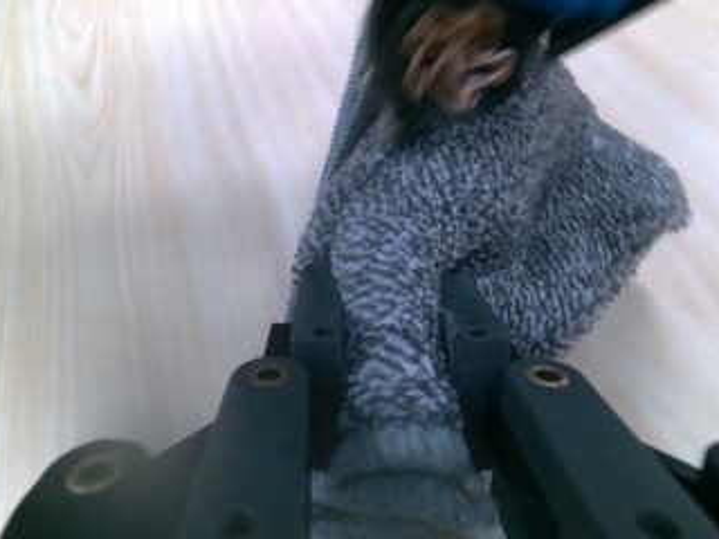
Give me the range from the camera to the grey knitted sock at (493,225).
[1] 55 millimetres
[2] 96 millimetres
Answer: 2
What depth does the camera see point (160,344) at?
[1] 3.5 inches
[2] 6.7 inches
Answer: 2
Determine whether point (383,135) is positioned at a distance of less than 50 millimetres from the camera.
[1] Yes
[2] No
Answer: 2
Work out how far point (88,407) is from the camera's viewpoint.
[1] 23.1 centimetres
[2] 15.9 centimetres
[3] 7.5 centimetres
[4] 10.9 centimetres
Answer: 2
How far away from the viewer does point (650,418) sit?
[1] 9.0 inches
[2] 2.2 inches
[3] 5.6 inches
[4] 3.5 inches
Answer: 3
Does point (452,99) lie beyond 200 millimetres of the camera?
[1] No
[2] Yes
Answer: 1
